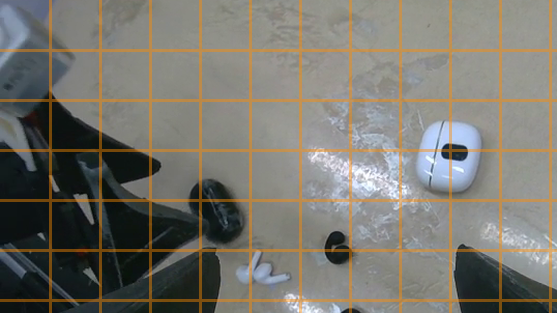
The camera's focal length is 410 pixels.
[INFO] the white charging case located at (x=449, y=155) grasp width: 4 centimeters.
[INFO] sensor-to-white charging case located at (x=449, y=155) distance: 30 centimeters.
